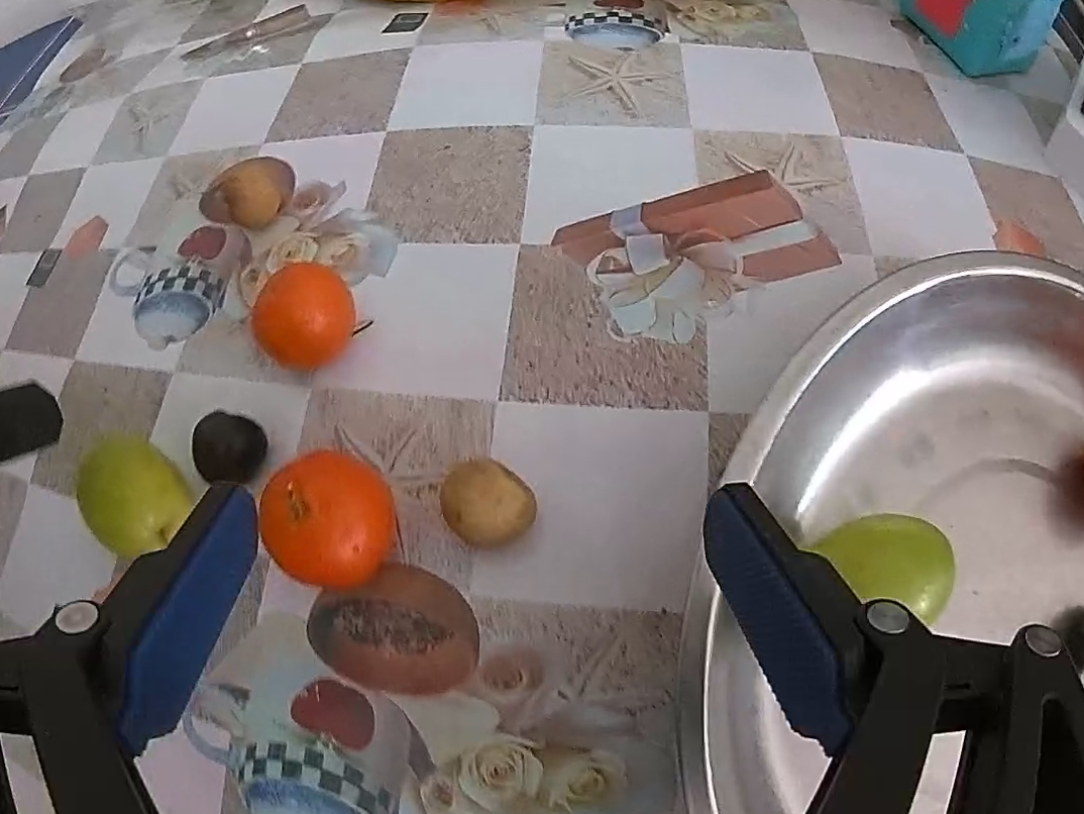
From this photo, how wide is the small potato near (489, 502)? Give it in metres. No need to be exact.
0.03 metres
Camera distance of the metal bowl near (723, 719)? Give it in metres. No need to be exact.
0.12 metres
How far does the green pear-like fruit near (899, 563) lie from the point of view of this shot? Give it in metres. No need to be exact.
0.11 metres
